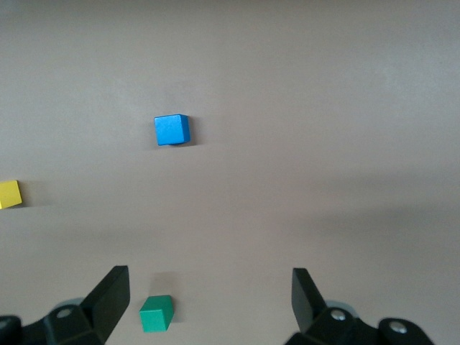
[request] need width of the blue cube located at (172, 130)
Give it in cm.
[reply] 6.3 centimeters
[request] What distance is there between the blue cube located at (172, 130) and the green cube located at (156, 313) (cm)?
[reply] 35.0 centimeters
